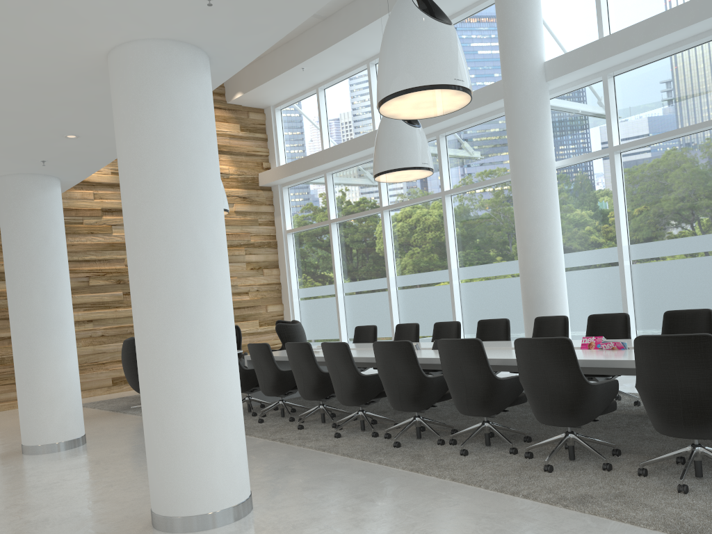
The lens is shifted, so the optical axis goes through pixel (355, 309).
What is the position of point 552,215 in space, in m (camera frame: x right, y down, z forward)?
(2.85, -1.36, 8.94)

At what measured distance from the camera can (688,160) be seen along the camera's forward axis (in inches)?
318

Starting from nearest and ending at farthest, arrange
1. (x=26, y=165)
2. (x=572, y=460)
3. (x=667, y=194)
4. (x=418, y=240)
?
(x=572, y=460) < (x=26, y=165) < (x=667, y=194) < (x=418, y=240)

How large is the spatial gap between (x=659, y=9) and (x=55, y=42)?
774 cm

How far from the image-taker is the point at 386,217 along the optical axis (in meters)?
12.3

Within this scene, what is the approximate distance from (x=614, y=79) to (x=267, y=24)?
6696 millimetres

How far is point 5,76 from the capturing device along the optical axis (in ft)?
13.8

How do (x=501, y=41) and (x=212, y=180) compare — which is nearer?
(x=212, y=180)

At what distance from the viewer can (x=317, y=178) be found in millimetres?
13865

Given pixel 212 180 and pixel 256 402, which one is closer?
pixel 212 180

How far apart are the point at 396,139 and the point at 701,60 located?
3.99 metres

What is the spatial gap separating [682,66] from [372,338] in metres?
5.61

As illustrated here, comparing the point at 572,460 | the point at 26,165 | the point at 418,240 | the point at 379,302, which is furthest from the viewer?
the point at 379,302

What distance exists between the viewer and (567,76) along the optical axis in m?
8.85

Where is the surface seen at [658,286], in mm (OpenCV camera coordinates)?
(4182, -326, 8515)

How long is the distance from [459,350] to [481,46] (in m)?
7.38

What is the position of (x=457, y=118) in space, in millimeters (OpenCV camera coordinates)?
(1713, -3236, 10438)

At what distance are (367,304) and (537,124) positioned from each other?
213 inches

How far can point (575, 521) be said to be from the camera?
347cm

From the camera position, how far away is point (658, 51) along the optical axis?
8.10m

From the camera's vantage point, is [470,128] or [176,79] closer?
[176,79]

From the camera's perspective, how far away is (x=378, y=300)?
42.0ft

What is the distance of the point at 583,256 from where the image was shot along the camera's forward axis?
936 cm
